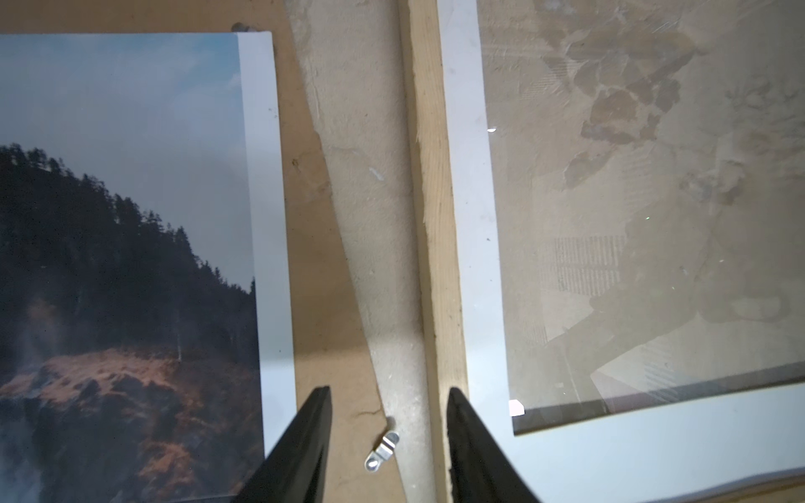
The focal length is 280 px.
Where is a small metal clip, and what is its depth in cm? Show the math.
Position in the image: (383, 449)
Edges: (369, 470), (397, 433)
Apparent size = sqrt((397 - 369)^2 + (470 - 433)^2) = 46 px
True size ≈ 2.3 cm
Distance from the camera = focal length * true size / apparent size = 280 * 2.3 / 46 = 14.0 cm
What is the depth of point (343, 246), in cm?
14.4
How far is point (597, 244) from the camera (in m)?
0.161
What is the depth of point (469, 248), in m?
0.151
